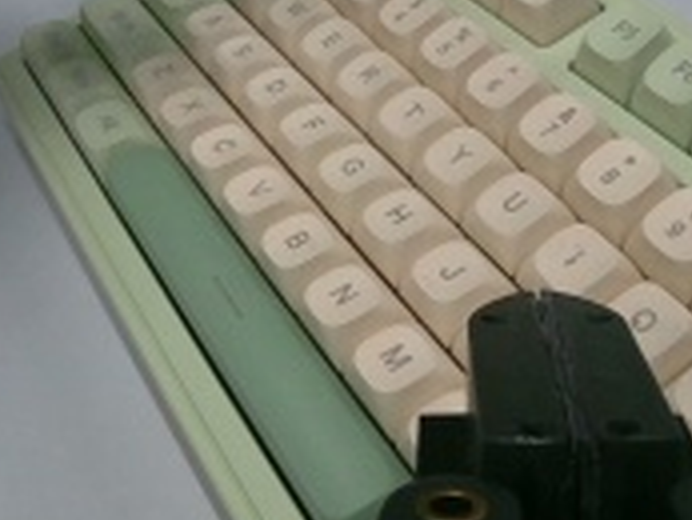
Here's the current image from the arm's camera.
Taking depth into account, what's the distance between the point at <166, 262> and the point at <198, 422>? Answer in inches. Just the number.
1.5

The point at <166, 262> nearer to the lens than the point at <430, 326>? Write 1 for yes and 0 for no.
0

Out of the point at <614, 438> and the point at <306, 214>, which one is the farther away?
point at <306, 214>

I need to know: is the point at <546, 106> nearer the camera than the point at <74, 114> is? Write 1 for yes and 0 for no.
1

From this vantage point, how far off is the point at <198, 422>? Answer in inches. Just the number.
6.6

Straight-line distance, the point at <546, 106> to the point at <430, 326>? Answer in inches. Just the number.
2.2

